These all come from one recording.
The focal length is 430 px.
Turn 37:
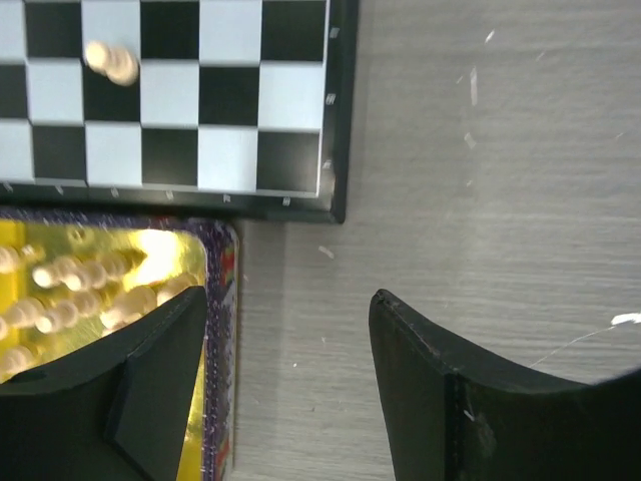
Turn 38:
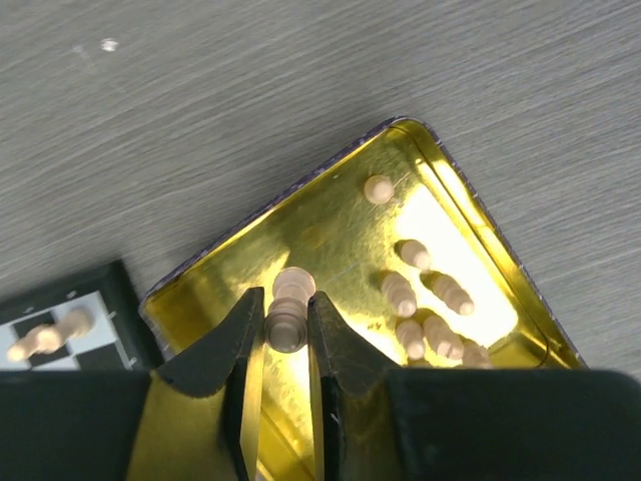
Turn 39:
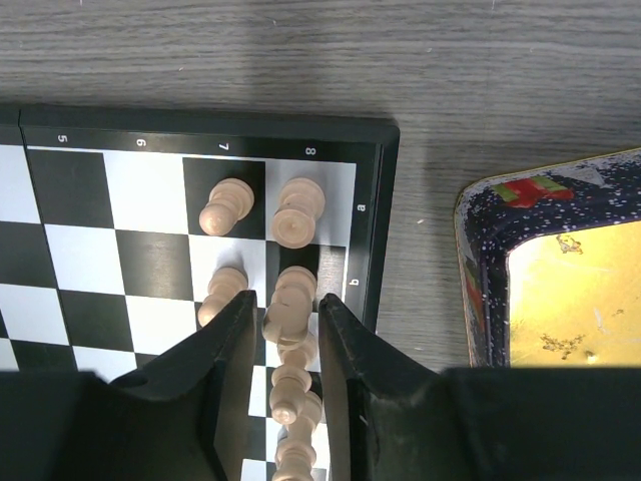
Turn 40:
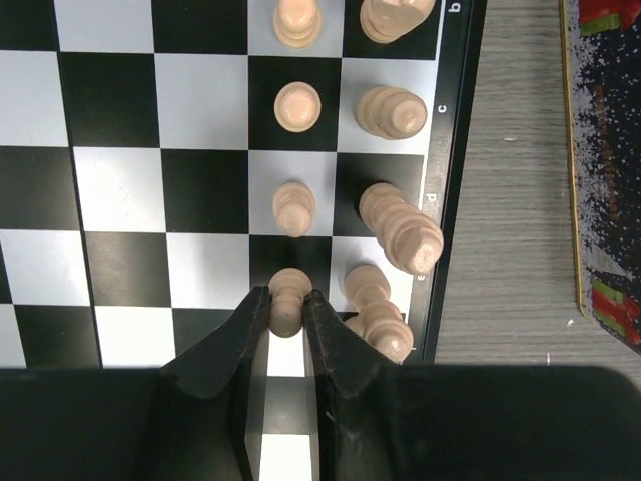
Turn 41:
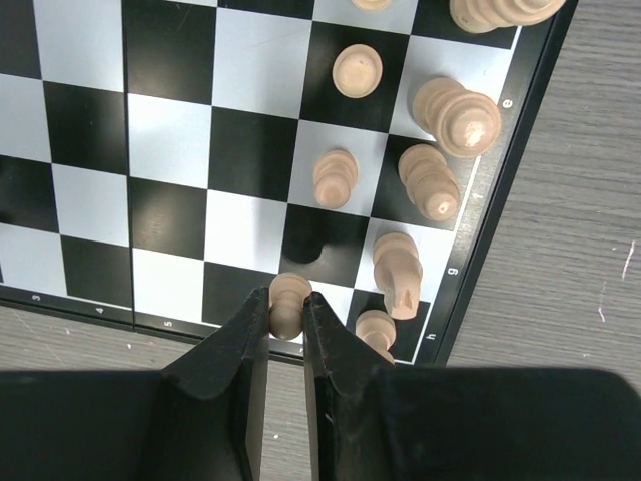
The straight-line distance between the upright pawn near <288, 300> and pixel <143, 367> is 0.131 metres.
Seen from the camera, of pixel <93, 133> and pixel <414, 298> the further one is pixel <93, 133>.
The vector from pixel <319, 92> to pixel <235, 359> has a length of 0.100 metres.
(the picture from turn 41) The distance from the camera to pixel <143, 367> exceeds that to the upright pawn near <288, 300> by 0.087 metres.
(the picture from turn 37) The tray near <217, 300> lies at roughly 0.206 metres from the camera.
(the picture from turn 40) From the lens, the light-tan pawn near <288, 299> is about 0.140 metres away.
